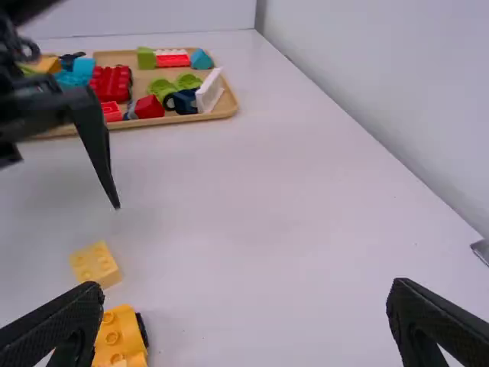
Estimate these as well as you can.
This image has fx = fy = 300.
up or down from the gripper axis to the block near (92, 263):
down
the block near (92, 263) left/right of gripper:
left
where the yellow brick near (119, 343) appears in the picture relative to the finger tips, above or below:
below
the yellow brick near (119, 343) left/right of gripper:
left
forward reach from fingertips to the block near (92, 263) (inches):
5
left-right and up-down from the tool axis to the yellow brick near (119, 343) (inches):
left 4, down 5
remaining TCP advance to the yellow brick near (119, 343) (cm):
7
